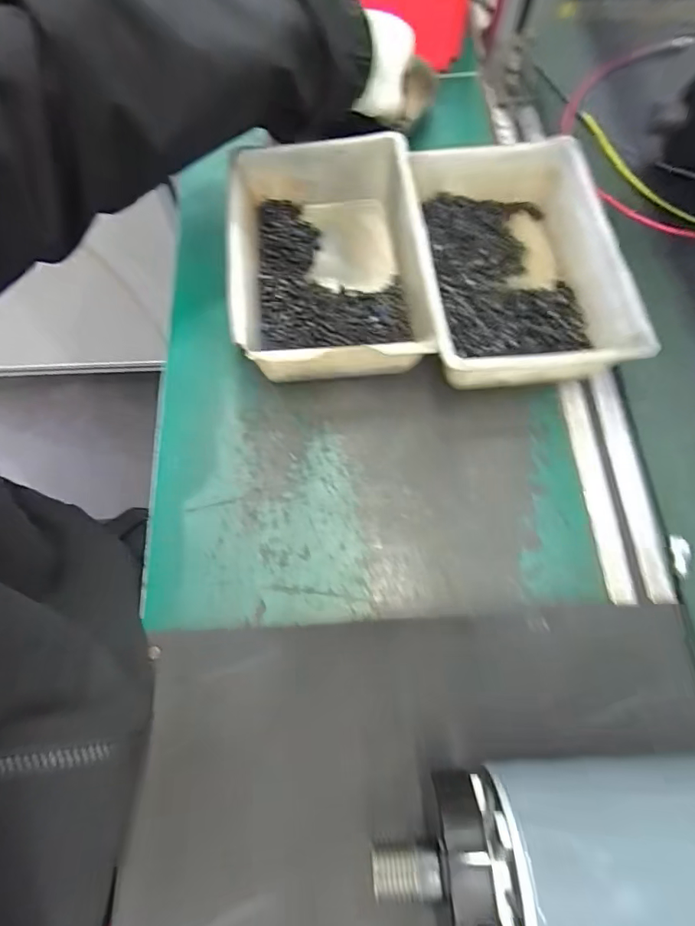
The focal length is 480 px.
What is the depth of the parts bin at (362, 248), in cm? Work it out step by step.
Edges: (330, 141), (330, 379)
Actual size ≈ 18.5 cm
Apparent size = 379 - 141 = 238 px
Distance = focal length * actual size / apparent size = 480 * 18.5 / 238 = 37.3 cm
